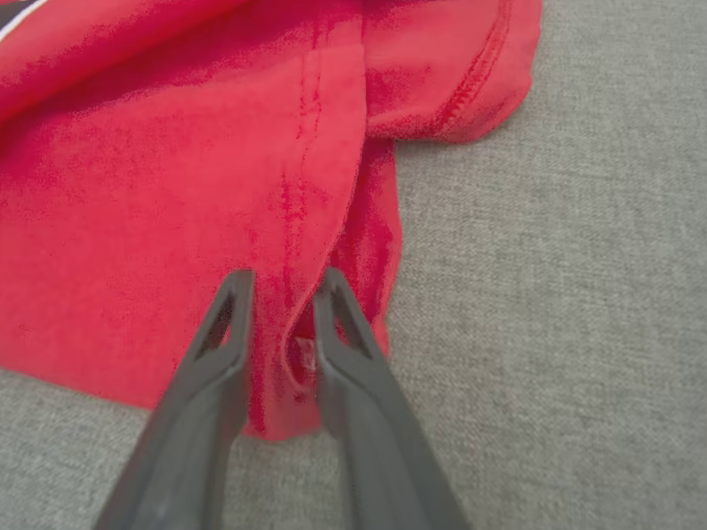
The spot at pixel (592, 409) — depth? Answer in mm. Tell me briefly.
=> Measured from the camera, the spot at pixel (592, 409) is 106 mm away.
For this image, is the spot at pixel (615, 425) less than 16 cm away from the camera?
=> yes
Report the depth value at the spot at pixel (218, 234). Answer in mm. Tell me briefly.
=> From the viewpoint of this photo, the spot at pixel (218, 234) is 122 mm away.
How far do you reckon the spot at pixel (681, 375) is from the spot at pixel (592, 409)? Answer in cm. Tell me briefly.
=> Between the spot at pixel (681, 375) and the spot at pixel (592, 409), the distance is 2.0 cm.
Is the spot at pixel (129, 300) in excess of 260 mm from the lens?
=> no
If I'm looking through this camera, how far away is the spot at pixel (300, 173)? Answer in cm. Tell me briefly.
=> Relative to the camera, the spot at pixel (300, 173) sits at a depth of 12.4 cm.
